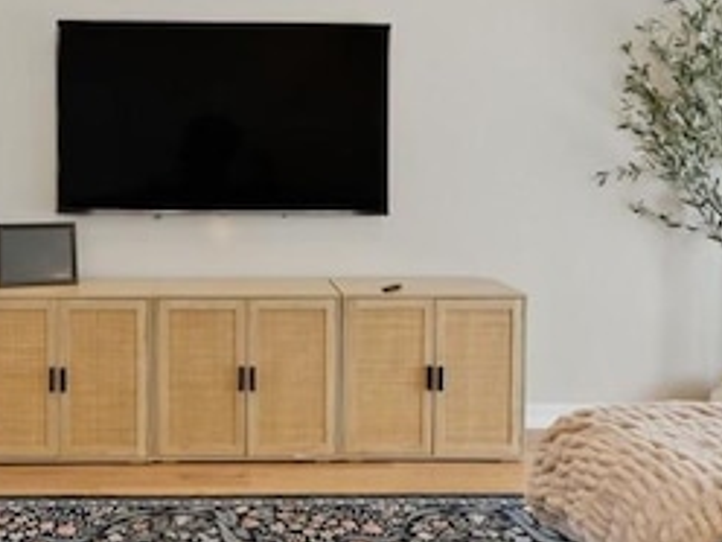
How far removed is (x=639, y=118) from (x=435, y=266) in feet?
3.92

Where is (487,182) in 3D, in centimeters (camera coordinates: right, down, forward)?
(57, -44, 380)

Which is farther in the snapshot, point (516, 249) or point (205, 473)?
point (516, 249)

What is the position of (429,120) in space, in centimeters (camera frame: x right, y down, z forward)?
(30, -72, 370)

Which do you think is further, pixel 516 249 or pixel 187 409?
pixel 516 249

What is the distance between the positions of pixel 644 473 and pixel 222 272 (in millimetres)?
2056

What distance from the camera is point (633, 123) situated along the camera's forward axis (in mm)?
3872

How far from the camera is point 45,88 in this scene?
10.9 ft

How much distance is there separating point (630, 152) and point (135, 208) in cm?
237

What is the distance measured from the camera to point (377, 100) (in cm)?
356

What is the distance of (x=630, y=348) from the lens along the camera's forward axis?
4054 millimetres

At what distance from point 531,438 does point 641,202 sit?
4.09 feet

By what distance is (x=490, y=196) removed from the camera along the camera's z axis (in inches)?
150

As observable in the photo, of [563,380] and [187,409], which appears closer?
[187,409]

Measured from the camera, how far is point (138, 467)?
125 inches

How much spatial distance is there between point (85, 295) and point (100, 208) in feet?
1.57

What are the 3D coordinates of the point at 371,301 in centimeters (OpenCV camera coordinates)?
(2, 11, 333)

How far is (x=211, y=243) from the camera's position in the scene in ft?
11.7

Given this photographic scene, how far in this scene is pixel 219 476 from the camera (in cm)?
315

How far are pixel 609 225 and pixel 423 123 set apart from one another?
1.03 meters

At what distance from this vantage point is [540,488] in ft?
8.14
